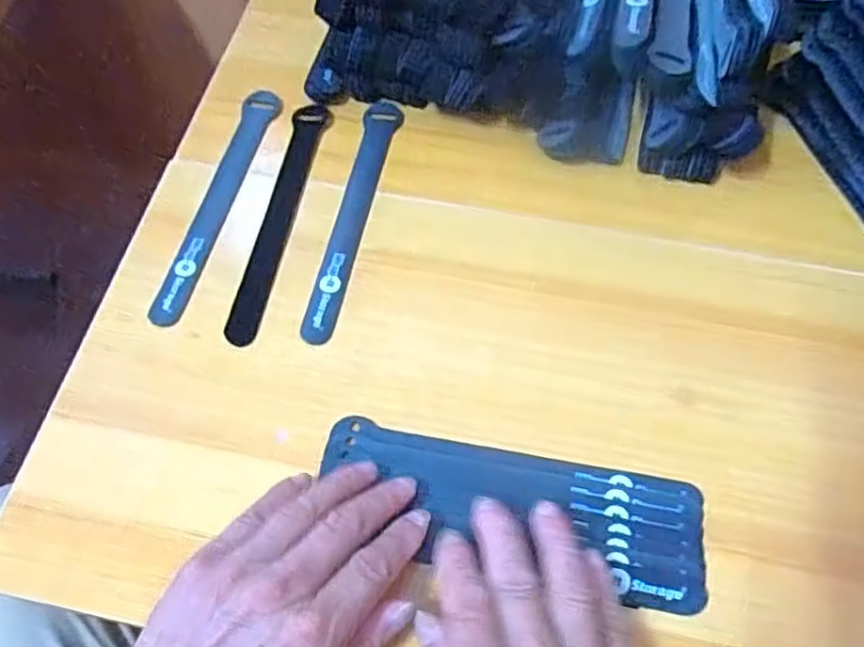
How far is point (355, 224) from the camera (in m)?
0.45
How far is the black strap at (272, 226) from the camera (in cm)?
45.1
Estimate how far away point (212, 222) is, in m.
0.46
